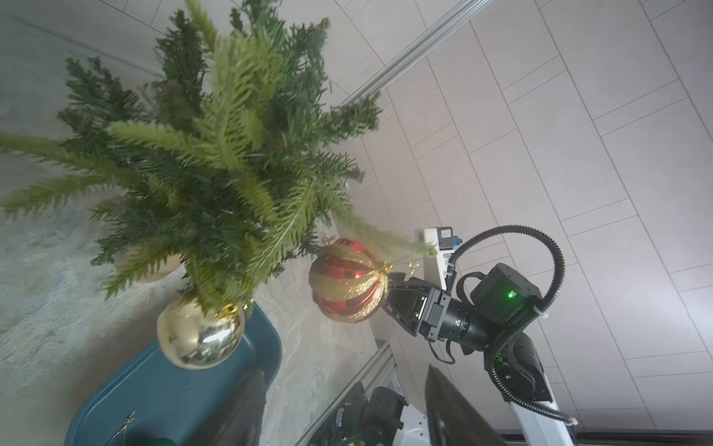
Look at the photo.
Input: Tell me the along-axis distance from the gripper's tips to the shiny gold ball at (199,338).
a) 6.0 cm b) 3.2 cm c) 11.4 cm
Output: a
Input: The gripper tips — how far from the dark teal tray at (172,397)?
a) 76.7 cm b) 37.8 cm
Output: b
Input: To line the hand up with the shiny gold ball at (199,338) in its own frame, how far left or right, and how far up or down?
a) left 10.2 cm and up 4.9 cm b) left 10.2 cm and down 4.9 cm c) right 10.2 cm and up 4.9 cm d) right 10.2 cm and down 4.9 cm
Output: b
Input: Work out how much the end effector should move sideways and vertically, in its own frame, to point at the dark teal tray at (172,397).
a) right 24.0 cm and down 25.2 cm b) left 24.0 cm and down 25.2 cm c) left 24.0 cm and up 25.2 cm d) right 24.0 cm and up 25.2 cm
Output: b
